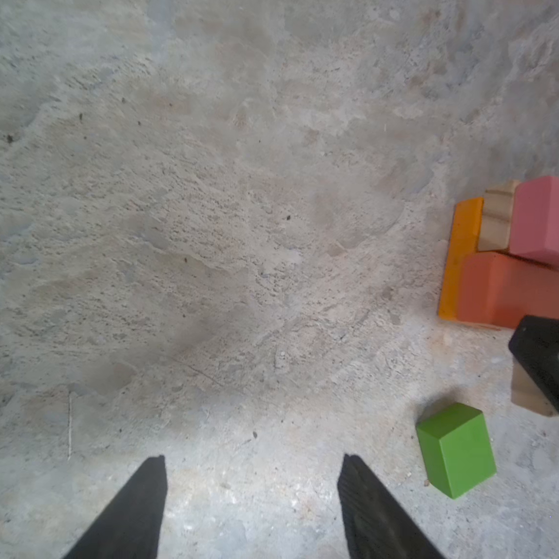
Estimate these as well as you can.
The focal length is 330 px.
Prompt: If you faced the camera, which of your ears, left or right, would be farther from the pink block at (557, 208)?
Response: Right.

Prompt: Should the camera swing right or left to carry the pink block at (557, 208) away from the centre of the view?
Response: Left.

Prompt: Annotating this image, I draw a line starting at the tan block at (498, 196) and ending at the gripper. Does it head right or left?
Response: Left.

